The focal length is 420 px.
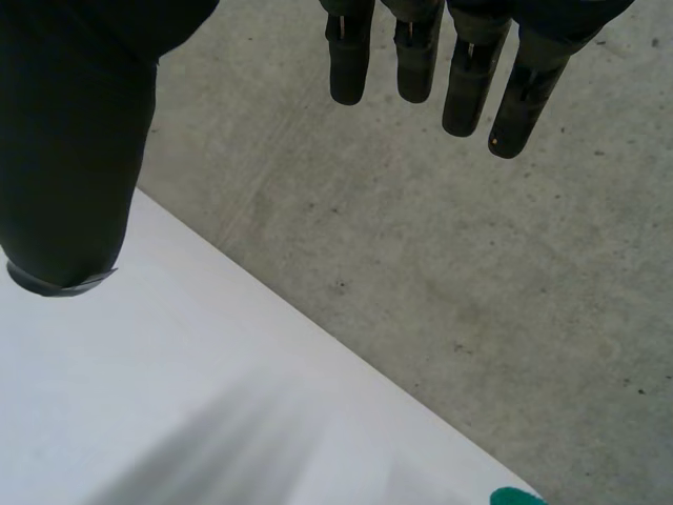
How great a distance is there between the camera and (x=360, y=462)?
1.343ft

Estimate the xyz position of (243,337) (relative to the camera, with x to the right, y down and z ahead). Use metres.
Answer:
(-0.105, 0.104, 0.488)

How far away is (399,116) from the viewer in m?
0.622

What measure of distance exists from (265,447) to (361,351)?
331mm

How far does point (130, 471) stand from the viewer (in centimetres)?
25.8

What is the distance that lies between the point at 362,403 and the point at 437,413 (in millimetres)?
185

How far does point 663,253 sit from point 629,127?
176 millimetres

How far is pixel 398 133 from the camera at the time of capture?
2.050ft

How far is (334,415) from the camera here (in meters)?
0.458

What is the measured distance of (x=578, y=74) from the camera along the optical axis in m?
0.564

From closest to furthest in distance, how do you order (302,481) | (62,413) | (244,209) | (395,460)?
(62,413) → (302,481) → (395,460) → (244,209)

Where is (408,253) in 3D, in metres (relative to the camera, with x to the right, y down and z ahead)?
(0.116, 0.006, 0.635)

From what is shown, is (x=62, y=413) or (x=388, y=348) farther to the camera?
(x=388, y=348)

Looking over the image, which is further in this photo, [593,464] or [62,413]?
[593,464]

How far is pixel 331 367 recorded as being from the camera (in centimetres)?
56.3

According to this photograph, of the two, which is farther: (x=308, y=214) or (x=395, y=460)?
(x=308, y=214)

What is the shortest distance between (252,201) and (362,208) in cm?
18.3

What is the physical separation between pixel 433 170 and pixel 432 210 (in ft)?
0.195

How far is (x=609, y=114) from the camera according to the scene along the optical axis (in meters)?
0.559

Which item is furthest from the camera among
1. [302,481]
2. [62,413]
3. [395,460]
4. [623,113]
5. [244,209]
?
[244,209]

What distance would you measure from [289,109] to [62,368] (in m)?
0.494

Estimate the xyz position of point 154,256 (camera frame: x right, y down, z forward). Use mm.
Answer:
(-229, 9, 530)

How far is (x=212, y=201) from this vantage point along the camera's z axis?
702 millimetres
